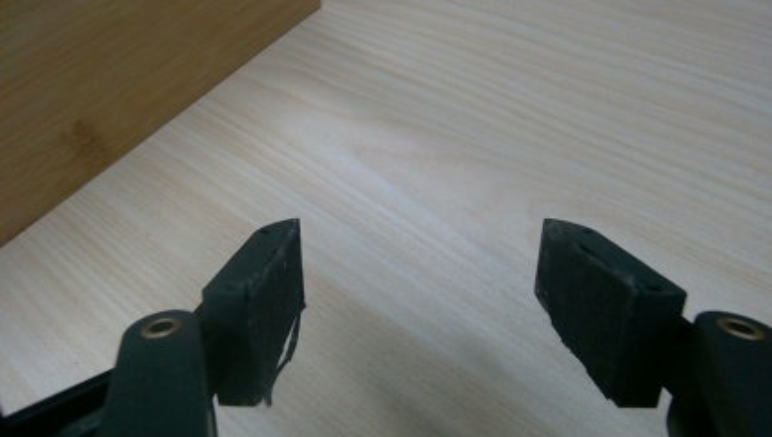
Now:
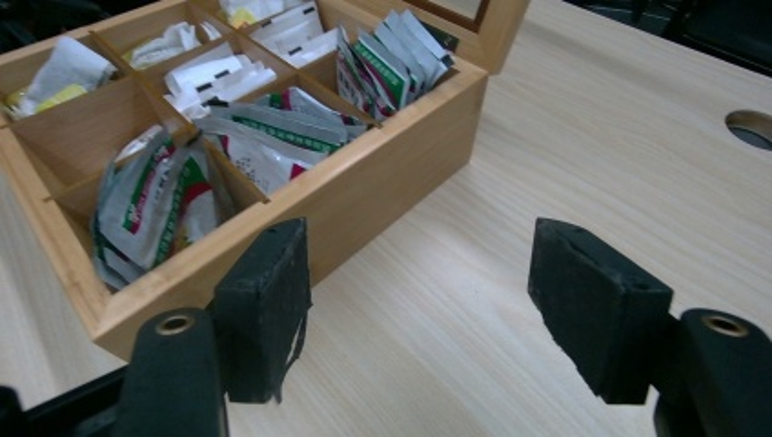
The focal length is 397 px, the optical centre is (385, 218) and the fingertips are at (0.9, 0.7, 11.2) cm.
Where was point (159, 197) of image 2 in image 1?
out of view
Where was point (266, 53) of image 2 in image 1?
out of view
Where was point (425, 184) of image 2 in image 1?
[262, 35]
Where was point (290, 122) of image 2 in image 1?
out of view
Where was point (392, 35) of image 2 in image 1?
out of view
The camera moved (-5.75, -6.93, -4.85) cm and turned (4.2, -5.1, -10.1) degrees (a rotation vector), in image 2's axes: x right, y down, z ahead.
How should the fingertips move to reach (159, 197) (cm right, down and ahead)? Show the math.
Same point in image 1: out of view, so can't triangulate
Depth by eye ≈ 18.8 cm
Right of the camera = (x − centre x) × depth ÷ focal length = (159 − 385) × 18.8 ÷ 397 = -10.7 cm
Down from the camera = (y − centre y) × depth ÷ focal length = (197 − 218) × 18.8 ÷ 397 = -1.0 cm
From the fingertips = (right, down, depth) − fingertips = (-10.7, -1.0, 18.8) − (0.9, 0.7, 11.2) = (-11.6, -1.7, 7.6) cm
If I closed now, would that point be between the fingertips? no
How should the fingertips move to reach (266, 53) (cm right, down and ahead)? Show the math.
Same point in image 1: out of view, so can't triangulate
Depth by eye ≈ 24.7 cm
Right of the camera = (x − centre x) × depth ÷ focal length = (266 − 385) × 24.7 ÷ 397 = -7.4 cm
Down from the camera = (y − centre y) × depth ÷ focal length = (53 − 218) × 24.7 ÷ 397 = -10.3 cm
From the fingertips = (right, down, depth) − fingertips = (-7.4, -10.3, 24.7) − (0.9, 0.7, 11.2) = (-8.3, -11.0, 13.5) cm
If I closed now, would that point be between the fingertips? no
